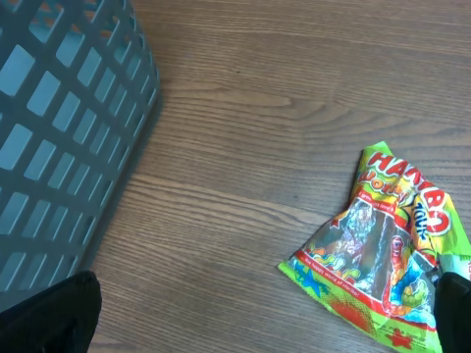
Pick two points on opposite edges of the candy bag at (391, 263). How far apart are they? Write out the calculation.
Physical span ≈ 13.4 cm
Opposite edges: (349, 321), (444, 193)
Span in pixels = √((444 - 349)² + (321 - 193)²) = 159 px
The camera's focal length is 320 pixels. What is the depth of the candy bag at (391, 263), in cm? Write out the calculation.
Distance from the camera = focal length × physical span / span in pixels = 320 × 13.4 / 159 = 27.0 cm
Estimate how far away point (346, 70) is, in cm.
36.7
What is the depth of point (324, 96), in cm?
35.9
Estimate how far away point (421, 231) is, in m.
0.261
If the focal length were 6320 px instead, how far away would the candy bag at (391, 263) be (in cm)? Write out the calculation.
Distance from the camera = focal length × physical span / span in pixels = 6320 × 13.4 / 159 = 532.6 cm
